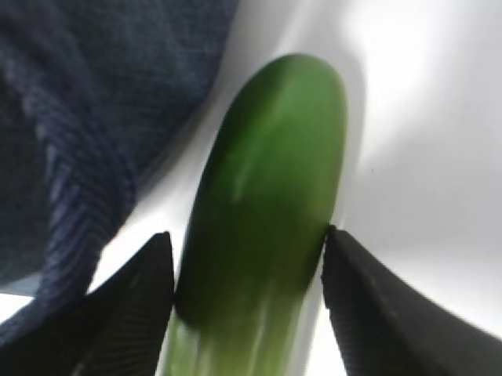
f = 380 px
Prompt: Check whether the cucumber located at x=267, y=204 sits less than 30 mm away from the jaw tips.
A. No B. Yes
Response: B. Yes

